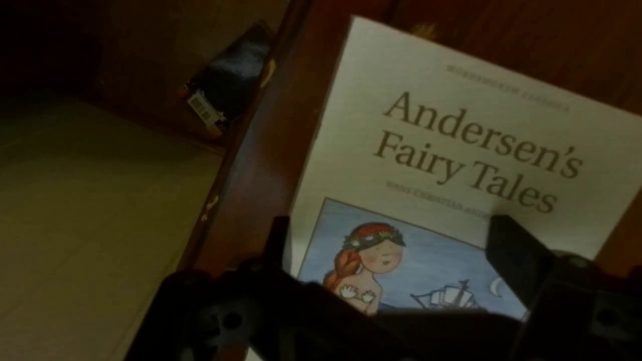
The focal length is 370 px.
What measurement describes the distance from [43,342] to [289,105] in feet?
0.89

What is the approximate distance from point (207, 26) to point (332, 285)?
59.9cm

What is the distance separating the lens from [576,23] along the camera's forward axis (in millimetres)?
154

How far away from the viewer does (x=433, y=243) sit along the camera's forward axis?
0.16 m

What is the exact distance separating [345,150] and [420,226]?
4.7 centimetres

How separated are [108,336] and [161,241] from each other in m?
0.14

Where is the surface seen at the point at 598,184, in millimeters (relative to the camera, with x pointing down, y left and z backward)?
(1, -112, -150)

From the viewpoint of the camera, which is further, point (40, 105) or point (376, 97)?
point (40, 105)

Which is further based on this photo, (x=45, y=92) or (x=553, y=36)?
(x=45, y=92)

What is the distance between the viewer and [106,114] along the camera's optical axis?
65.0cm

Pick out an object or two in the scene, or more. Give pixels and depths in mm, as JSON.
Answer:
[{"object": "barcode", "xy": [204, 109], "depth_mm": 676}, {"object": "dark wooden nightstand", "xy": [246, 176], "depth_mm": 184}]

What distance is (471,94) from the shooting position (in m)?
0.14

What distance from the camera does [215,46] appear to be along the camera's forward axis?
2.130 feet

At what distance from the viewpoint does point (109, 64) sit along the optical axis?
2.170 feet

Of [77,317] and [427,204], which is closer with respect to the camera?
[427,204]

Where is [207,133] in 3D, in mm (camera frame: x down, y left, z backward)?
(-95, 219, -697)

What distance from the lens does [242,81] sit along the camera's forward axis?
65.9cm

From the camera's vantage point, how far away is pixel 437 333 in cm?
8.8
